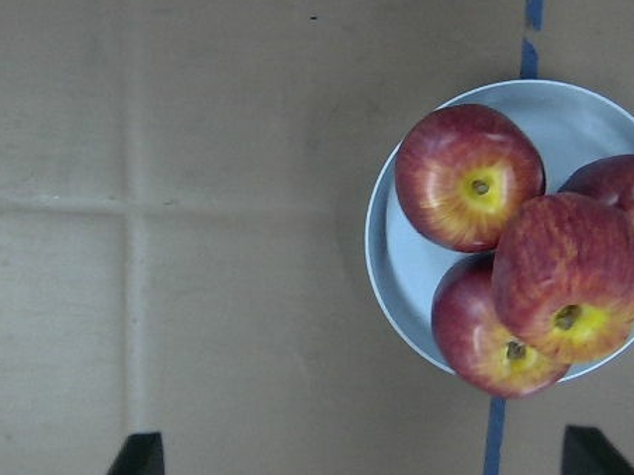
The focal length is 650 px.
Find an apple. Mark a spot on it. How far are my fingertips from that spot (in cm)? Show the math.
Where the fingertips would meet: at (358, 444), depth ≈ 16.0 cm
Apple: at (468, 166), depth ≈ 31.9 cm
Forward = object depth - fingertip depth = 31.9 - 16.0 = 15.9 cm
Right of the fingertips ≈ 6.5 cm
Down from the fingertips ≈ -7.9 cm
Distance = √(forward² + right² + down²) = √(15.9² + 6.5² + (-7.9)²) = 18.9 cm
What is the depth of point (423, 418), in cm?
41.3
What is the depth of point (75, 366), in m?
0.42
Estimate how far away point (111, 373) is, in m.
0.42
